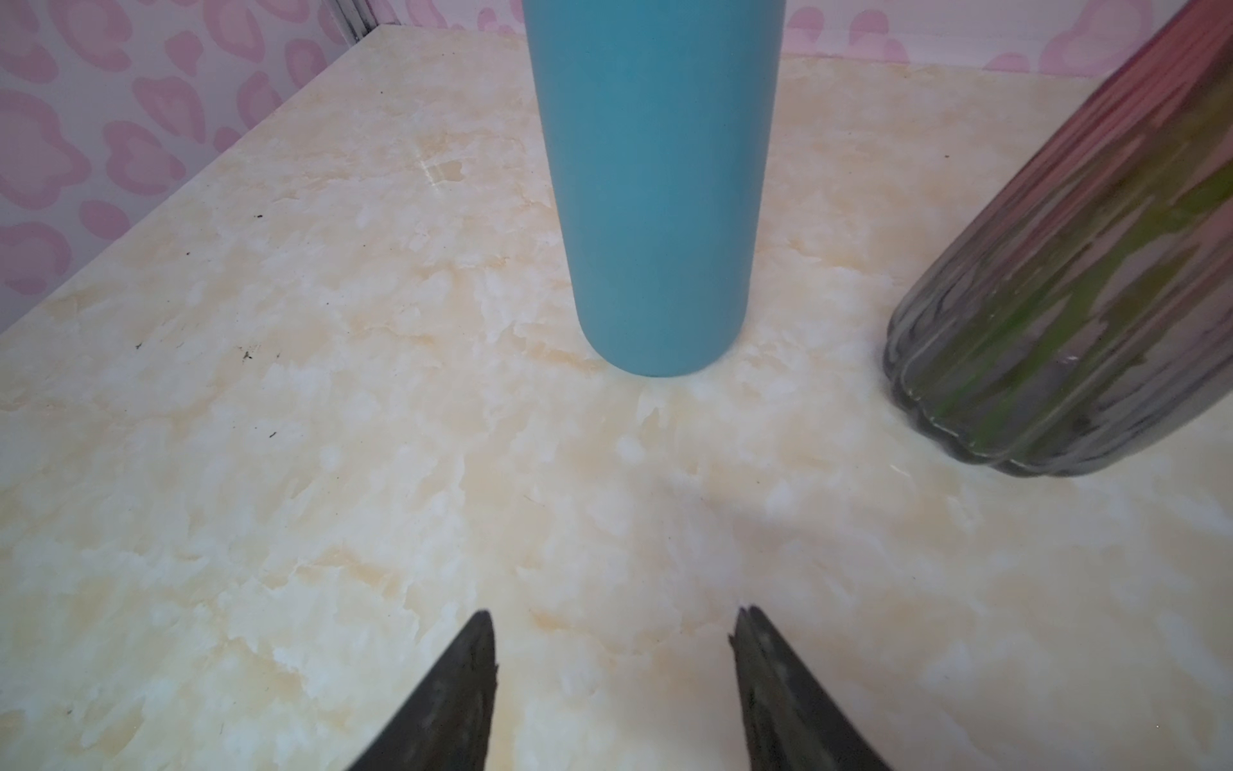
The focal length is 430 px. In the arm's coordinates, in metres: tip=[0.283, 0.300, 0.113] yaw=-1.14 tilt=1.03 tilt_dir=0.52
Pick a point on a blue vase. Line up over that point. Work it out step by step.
Blue vase: pixel (652, 73)
Where the gripper would land: (644, 652)
Error right in the picture ~ 0.020 m
Error up in the picture ~ 0.127 m
Picture right, in the arm's axes = (cos(yaw), sin(yaw)) = (cos(-1.14), sin(-1.14)) = (0.418, -0.909)
Picture up, in the arm's axes = (-sin(yaw), cos(yaw)) = (0.909, 0.418)
Move = error right * picture right + error up * picture up = 0.020 * (0.418, -0.909) + 0.127 * (0.909, 0.418) = (0.124, 0.035) m
Target = tip + move = (0.283, 0.300) + (0.124, 0.035) = (0.407, 0.335) m
Distance to move = sqrt(0.124**2 + 0.035**2) = 0.129 m
Lined up already (within 0.02 m)? 0.129 >= 0.02, so no
